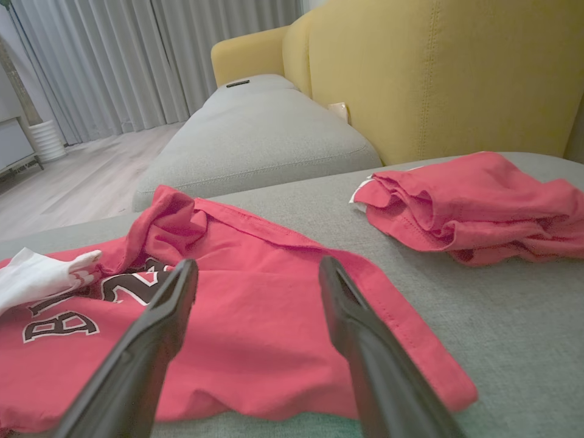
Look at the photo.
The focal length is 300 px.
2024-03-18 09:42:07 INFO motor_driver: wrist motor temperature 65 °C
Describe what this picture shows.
Two gripper fingers reach over red clothing on a grey and yellow sofa, with grey curtains and a pale wood-look floor in the background.
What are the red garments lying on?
They are lying on the grey seat of a sofa.
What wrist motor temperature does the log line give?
65 °C
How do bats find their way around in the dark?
Most bats use echolocation, making calls and listening for the echoes.
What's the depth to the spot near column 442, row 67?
52.9 cm
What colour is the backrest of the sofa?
The backrest is yellow.
